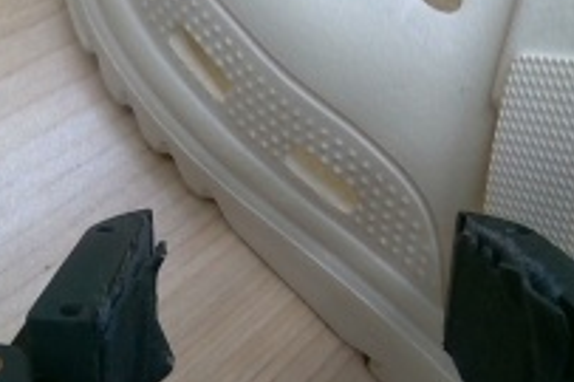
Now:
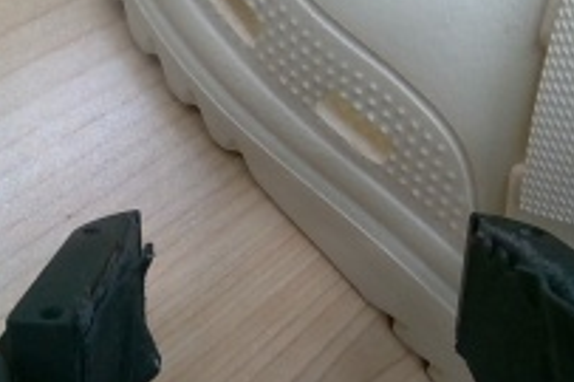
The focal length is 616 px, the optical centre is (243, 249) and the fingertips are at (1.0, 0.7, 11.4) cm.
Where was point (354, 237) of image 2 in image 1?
[326, 281]
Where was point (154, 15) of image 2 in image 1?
[126, 69]
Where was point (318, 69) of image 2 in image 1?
[285, 125]
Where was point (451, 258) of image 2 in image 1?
[419, 302]
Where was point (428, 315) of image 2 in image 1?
[401, 353]
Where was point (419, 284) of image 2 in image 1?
[390, 325]
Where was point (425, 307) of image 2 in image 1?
[397, 345]
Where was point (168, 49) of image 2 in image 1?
[140, 101]
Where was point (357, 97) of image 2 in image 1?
[324, 152]
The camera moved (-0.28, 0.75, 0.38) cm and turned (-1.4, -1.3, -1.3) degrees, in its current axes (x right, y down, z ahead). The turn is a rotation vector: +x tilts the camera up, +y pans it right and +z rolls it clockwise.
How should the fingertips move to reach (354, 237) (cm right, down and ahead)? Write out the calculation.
Match in image 1: (326, 281)
Lens distortion: small
With the camera's turn undone = (326, 281) rotated by (1.4, 1.3, 1.3) degrees = (340, 268)
Shift in y = 268 - 237 = 31 px
Pixels from centre = 268 - 249 = 19 px
Depth = (focal length * move down - pixels from centre * move ahead) / shift = (616 * 0.75 - 19 * 0.38) / 31 = (462 - 7.22) / 31 = 454.78 / 31 = 14.7 cm
Right of the camera = (x - centre x) * depth / focal length = (354 - 243) * 14.7 / 616 = 2.6 cm
Down from the camera = (y - centre y) * depth / focal length = (237 - 249) * 14.7 / 616 = -0.3 cm
From the fingertips = (right, down, depth) - fingertips = (2.6, -0.3, 14.7) - (1.0, 0.7, 11.4) = (1.6, -1.0, 3.3) cm
Between the fingers? no
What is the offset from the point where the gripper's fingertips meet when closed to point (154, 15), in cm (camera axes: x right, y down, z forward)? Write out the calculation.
Match in image 1: (126, 69)
Lens distortion: small
With the camera's turn undone = (126, 69) rotated by (1.4, 1.3, 1.3) degrees = (144, 51)
Shift in y = 51 - 15 = 36 px
Pixels from centre = 51 - 249 = -198 px
Depth = (focal length * move down - pixels from centre * move ahead) / shift = (616 * 0.75 - (-198) * 0.38) / 36 = (462 - (-75.24)) / 36 = 537.24 / 36 = 14.9 cm
Right of the camera = (x - centre x) * depth / focal length = (154 - 243) * 14.9 / 616 = -2.2 cm
Down from the camera = (y - centre y) * depth / focal length = (15 - 249) * 14.9 / 616 = -5.7 cm
From the fingertips = (right, down, depth) - fingertips = (-2.2, -5.7, 14.9) - (1.0, 0.7, 11.4) = (-3.2, -6.4, 3.5) cm
Between the fingers? no
